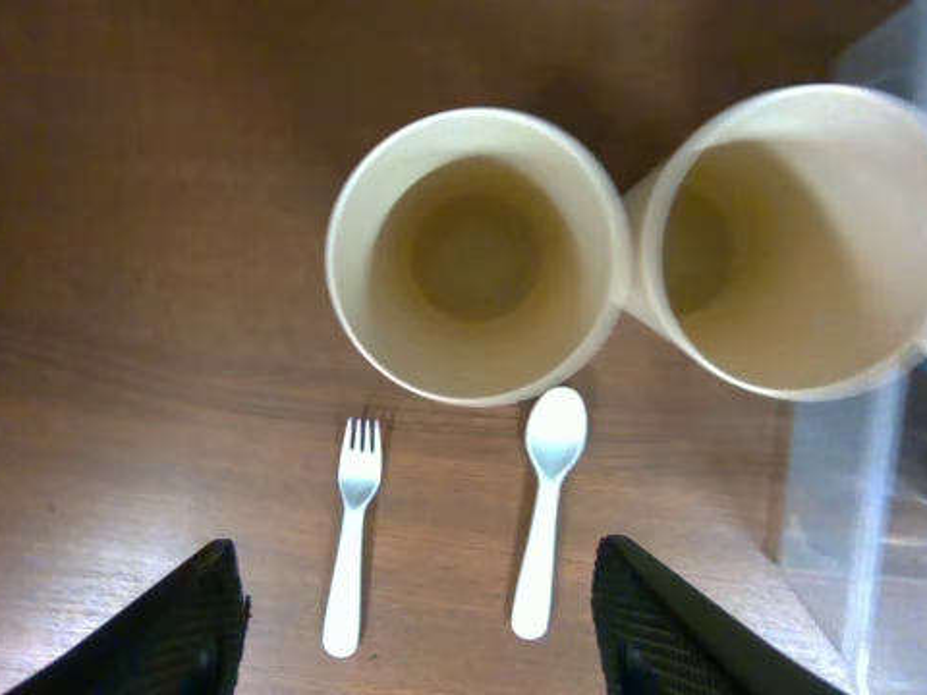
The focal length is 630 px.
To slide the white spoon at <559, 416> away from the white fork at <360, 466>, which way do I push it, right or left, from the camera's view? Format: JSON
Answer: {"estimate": "right"}
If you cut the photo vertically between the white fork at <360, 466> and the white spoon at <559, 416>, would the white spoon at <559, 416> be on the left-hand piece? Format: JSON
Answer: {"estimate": "no"}
